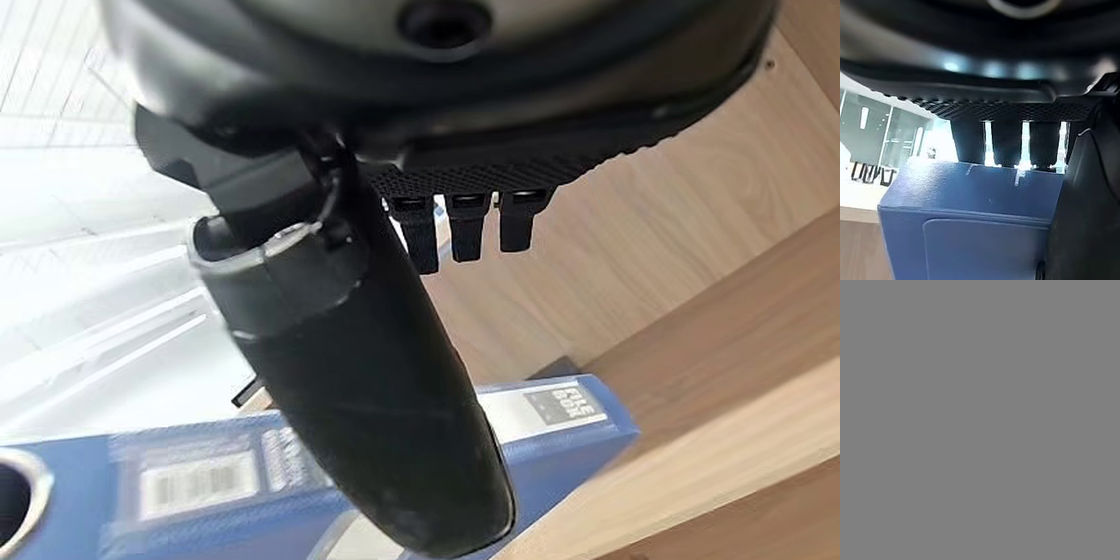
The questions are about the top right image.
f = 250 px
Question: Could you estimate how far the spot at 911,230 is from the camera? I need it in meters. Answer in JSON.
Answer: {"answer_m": 0.089}

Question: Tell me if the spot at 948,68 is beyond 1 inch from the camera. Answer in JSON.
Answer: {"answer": true}

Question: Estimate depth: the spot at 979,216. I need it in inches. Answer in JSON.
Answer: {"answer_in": 3.4}

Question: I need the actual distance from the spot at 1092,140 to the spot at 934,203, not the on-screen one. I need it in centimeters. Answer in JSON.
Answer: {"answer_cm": 5.7}

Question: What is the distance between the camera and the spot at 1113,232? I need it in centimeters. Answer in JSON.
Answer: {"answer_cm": 5.5}

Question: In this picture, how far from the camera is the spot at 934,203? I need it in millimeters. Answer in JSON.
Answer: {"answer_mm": 89}

